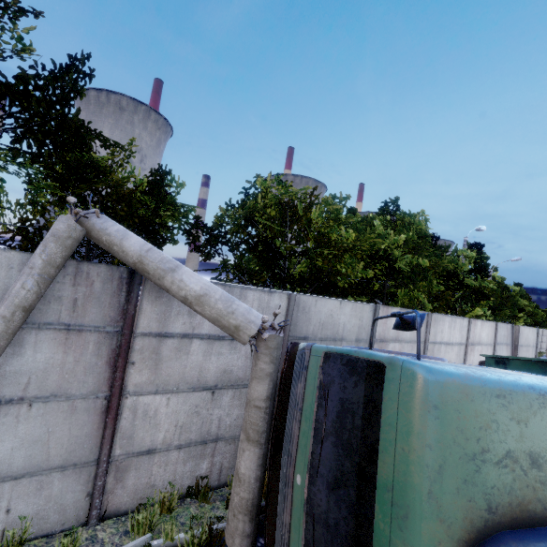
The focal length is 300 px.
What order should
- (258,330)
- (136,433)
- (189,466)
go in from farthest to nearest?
(189,466), (136,433), (258,330)

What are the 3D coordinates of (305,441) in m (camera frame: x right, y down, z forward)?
(0.35, 1.86, 3.39)

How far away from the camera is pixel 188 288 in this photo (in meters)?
4.10

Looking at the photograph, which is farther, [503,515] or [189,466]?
[189,466]

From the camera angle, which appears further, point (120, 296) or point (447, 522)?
point (120, 296)

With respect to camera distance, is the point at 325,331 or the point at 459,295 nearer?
the point at 325,331

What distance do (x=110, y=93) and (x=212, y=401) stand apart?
86153 millimetres

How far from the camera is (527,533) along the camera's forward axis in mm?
2182

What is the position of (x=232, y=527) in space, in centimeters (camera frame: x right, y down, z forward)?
(-55, 341, 411)

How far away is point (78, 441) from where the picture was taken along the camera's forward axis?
4213 millimetres

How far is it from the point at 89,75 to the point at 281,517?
815cm

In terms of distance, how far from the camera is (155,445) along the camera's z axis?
4.78 metres

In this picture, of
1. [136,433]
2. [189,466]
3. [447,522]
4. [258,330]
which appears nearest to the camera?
[447,522]

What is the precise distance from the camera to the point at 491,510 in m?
2.23

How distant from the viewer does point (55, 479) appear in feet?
13.4

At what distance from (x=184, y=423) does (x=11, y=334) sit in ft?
9.34

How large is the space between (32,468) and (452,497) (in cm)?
486

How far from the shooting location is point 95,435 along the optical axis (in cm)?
433

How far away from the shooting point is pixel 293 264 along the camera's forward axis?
98.3ft

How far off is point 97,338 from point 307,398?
10.1 feet

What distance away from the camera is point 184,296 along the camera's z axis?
13.5ft

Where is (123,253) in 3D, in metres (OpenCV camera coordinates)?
(-2.06, -0.28, 4.04)

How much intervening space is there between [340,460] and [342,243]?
669 centimetres
